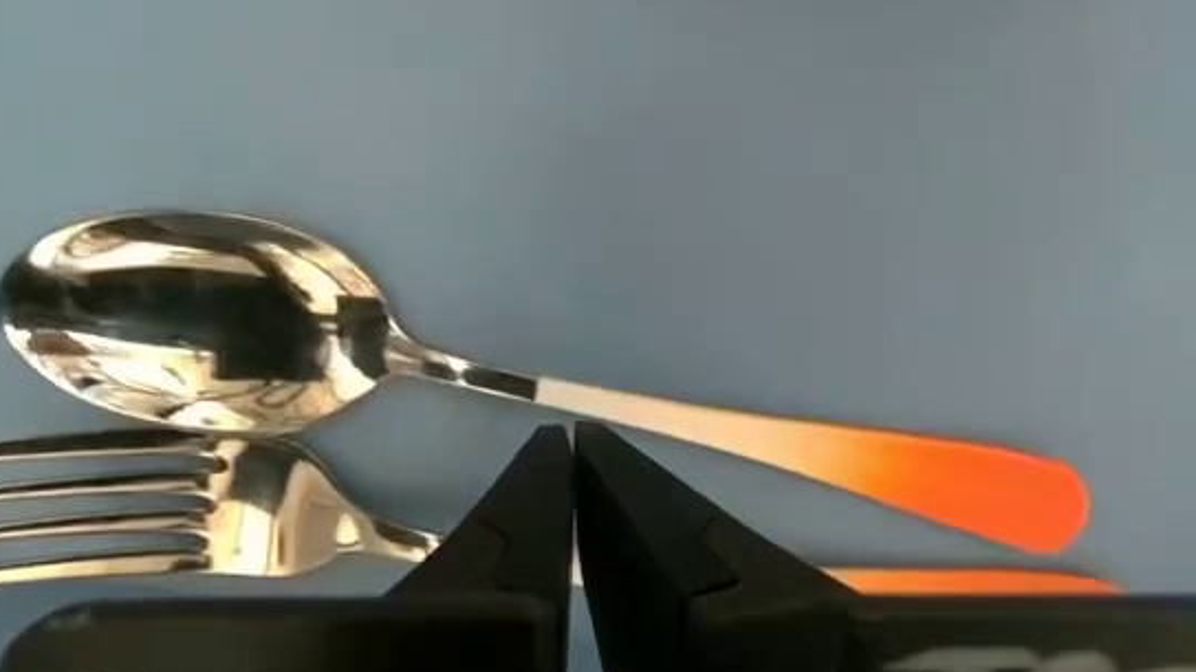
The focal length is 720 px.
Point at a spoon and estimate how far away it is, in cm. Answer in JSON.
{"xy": [199, 320], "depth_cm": 10.7}
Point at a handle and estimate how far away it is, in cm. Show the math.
Pixel: (1003, 492)
Edge pixels: (537, 380), (1087, 517)
Apparent size = √((1087 - 537)² + (517 - 380)²) = 567 px
Real size ≈ 9.5 cm
Depth = focal length · real size / apparent size = 720 · 9.5 / 567 = 12.1 cm
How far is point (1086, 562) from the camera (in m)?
0.12
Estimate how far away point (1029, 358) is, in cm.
11.6
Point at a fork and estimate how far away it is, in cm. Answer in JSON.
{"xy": [243, 512], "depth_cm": 11.5}
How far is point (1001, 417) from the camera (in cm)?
11.6
